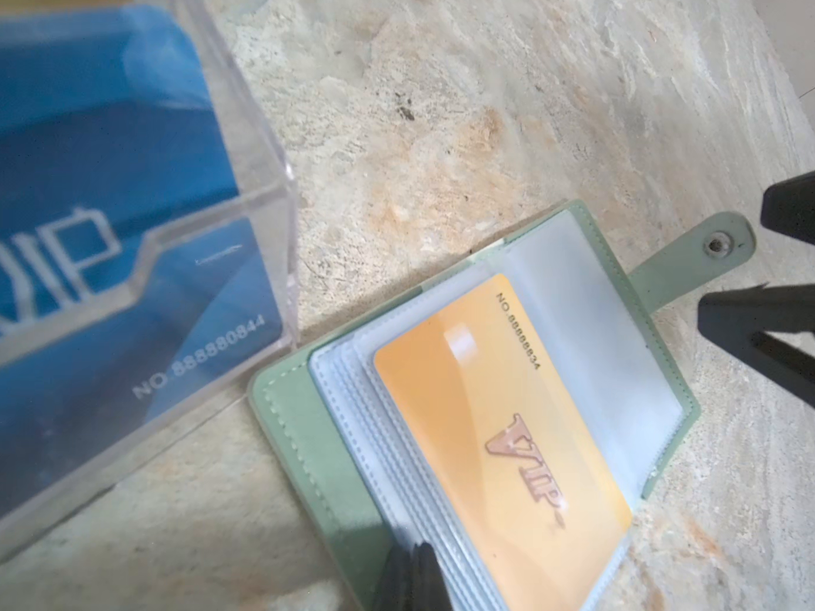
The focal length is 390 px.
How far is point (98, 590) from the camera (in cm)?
7.4
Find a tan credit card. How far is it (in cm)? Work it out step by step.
Location: (470, 377)
Opposite edges: (436, 313), (590, 591)
Size in the image = √((590 - 436)² + (591 - 313)²) = 318 px
Actual size ≈ 8.5 cm
Distance from the camera = focal length · actual size / size in the image = 390 · 8.5 / 318 = 10.4 cm
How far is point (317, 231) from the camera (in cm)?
11.5
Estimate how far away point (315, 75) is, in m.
0.13
